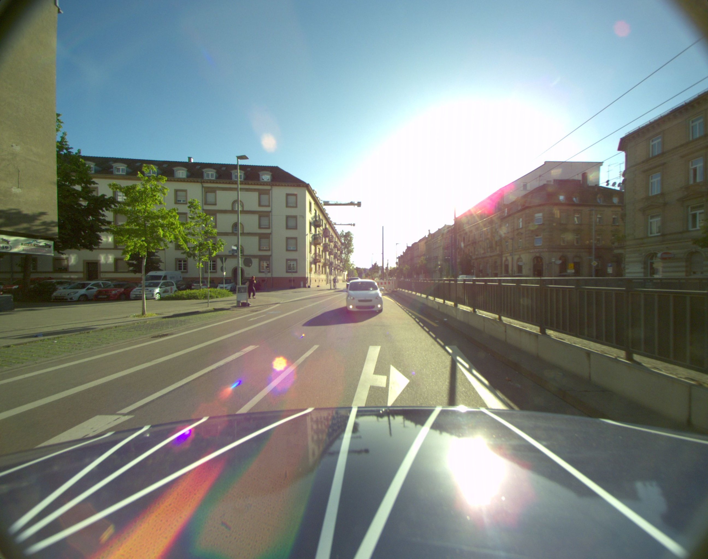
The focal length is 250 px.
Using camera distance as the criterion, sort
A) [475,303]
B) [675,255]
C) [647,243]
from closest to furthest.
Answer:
[475,303] → [675,255] → [647,243]

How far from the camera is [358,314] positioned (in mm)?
11801

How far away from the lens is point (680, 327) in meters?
2.31

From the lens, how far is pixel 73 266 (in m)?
32.9

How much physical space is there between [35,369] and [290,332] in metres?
5.56

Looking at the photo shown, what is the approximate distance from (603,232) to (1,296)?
64.3 m

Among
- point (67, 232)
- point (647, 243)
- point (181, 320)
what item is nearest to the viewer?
point (181, 320)

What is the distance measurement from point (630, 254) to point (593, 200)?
2081 centimetres

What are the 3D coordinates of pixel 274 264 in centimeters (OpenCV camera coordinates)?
(-1163, -263, 3589)

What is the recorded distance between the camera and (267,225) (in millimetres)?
35884

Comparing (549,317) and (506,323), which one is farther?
(506,323)

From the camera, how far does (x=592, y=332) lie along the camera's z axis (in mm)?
3313

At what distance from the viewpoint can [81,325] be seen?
9.16 meters

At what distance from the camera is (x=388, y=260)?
42.6 meters

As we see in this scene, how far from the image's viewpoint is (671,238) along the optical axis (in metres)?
22.2

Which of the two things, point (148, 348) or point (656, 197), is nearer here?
point (148, 348)

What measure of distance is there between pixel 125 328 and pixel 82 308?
864cm

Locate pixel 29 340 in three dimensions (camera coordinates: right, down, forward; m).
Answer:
(-9.36, 1.68, 7.15)

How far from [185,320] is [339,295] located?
14.3m

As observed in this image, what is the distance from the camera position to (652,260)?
24.3m

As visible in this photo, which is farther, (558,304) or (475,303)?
(475,303)

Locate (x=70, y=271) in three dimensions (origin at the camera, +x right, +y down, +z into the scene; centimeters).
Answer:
(-3756, -141, 3276)

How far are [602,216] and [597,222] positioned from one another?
153 centimetres
